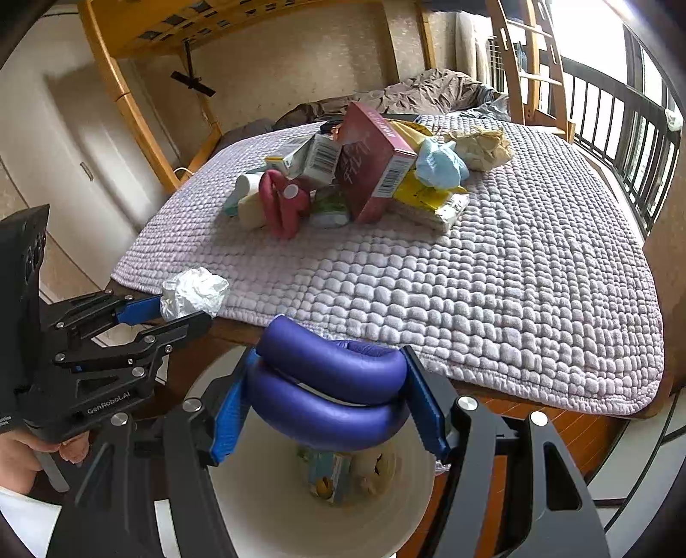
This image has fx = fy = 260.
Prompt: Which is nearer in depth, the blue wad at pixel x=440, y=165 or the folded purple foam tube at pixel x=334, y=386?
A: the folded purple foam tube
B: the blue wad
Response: A

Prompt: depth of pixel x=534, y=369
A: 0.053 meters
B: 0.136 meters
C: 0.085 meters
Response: B

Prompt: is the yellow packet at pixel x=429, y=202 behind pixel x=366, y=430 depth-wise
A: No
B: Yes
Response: B

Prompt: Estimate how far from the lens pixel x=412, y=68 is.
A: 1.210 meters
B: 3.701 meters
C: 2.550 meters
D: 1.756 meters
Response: D

